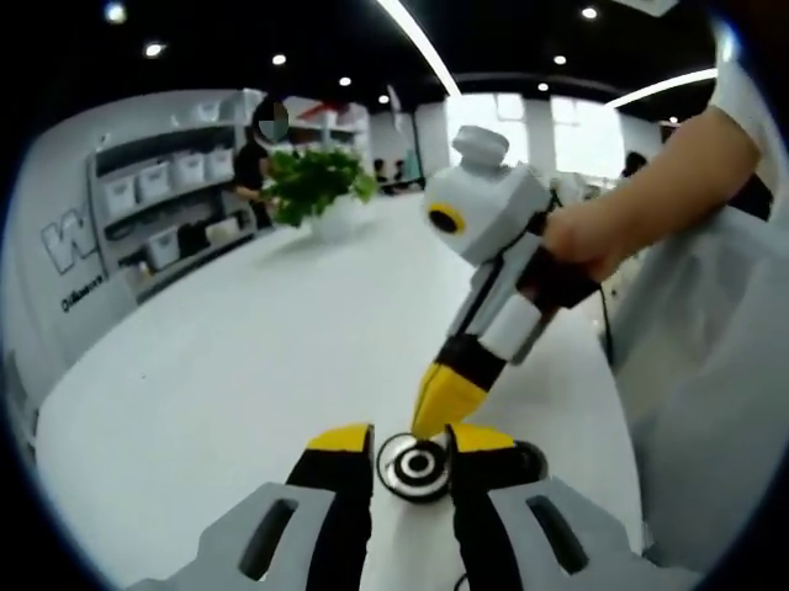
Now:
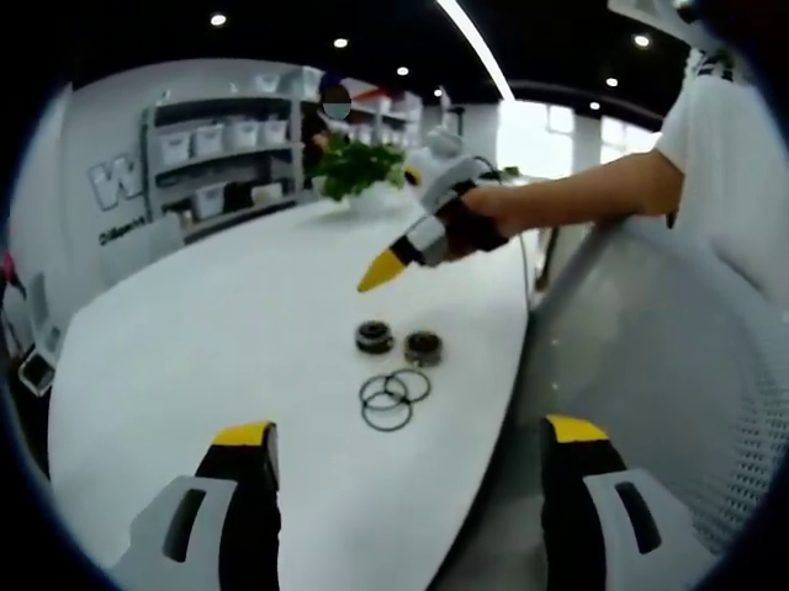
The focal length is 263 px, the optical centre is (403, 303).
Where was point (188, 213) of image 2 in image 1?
[143, 265]
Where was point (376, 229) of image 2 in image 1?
[347, 253]
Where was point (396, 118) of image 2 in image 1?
[344, 131]
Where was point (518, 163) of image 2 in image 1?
hidden
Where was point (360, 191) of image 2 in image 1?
[322, 210]
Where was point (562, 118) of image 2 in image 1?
[511, 105]
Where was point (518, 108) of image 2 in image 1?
[465, 102]
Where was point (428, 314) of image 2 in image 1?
hidden
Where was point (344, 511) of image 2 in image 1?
out of view
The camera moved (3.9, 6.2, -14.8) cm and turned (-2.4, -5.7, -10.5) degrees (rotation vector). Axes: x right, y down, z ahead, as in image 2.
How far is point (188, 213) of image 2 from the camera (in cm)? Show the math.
Same point in image 1: (143, 265)
Lens distortion: too large to triangulate
Depth by eye ≈ 146.8 cm
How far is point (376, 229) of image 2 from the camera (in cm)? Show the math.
Same point in image 1: (347, 253)
Lens distortion: small
Corrected for the turn = (347, 253) rotated by (2.4, 5.7, 10.5) degrees = (384, 235)
Shift in x = 384 - 376 = 8 px, too small to triangulate
Depth by eye ≈ 74.5 cm
